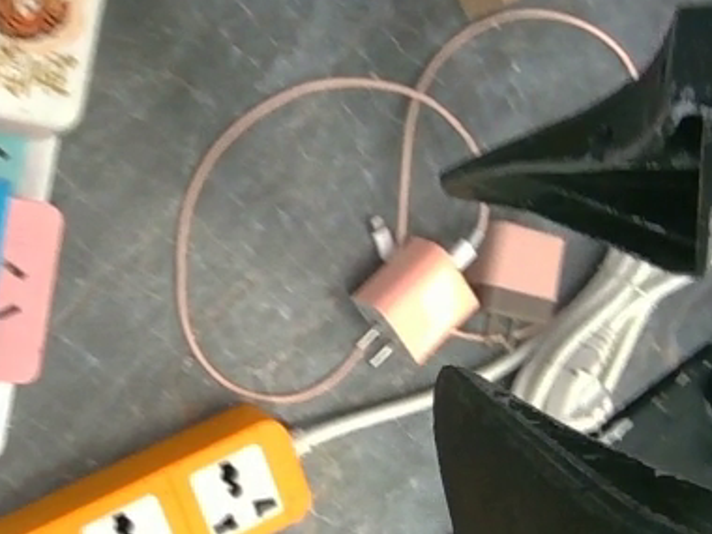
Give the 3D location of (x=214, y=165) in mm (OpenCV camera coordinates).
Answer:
(-64, -46, 362)

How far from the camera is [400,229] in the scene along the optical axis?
40.0 cm

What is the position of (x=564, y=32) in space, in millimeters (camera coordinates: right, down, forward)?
(104, -120, 445)

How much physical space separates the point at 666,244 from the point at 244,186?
0.612 ft

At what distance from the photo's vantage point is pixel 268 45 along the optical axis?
370 millimetres

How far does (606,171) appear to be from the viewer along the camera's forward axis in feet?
0.759

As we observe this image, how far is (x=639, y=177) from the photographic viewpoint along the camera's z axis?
0.753 feet

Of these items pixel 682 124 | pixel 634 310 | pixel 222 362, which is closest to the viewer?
pixel 682 124

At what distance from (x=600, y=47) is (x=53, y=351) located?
1.053 ft

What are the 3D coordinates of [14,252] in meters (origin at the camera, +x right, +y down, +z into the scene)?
(-0.108, -0.005, 0.241)

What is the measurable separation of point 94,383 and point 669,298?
0.322 meters

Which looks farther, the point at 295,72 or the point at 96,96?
the point at 295,72

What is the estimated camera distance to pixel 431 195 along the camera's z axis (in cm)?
41.4

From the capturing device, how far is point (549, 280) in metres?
0.416

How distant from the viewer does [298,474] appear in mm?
355

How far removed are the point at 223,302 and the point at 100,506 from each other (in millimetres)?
106

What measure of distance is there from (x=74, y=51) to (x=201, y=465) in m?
0.177

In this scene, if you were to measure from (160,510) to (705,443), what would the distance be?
33.1 centimetres

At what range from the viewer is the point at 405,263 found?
0.381 meters

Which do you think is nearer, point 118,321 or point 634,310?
point 118,321

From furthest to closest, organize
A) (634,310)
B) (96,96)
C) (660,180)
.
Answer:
(634,310)
(96,96)
(660,180)

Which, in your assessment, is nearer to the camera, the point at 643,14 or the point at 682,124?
the point at 682,124

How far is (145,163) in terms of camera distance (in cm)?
34.7
